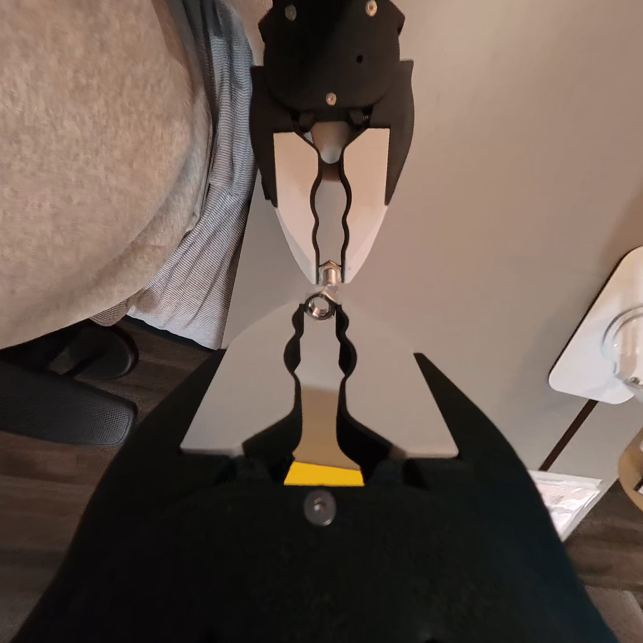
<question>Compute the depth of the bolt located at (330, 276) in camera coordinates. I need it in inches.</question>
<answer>About 6.7 inches.</answer>
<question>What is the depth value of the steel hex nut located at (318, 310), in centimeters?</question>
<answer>About 14.4 centimeters.</answer>
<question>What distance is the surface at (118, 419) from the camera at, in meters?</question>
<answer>About 0.333 meters.</answer>
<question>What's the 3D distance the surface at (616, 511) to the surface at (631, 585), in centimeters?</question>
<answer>About 99.1 centimeters.</answer>
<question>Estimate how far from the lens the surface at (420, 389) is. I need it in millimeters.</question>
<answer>About 82 millimeters.</answer>
